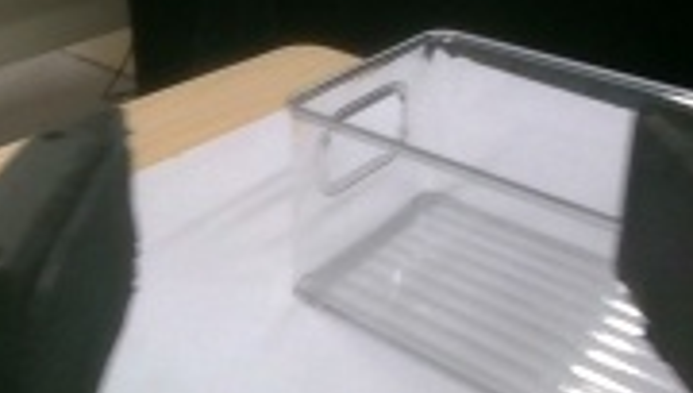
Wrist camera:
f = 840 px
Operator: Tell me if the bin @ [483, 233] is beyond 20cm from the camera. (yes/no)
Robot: yes
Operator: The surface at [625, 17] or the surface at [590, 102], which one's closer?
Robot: surface at [590, 102]
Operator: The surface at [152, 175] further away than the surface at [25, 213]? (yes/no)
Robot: yes
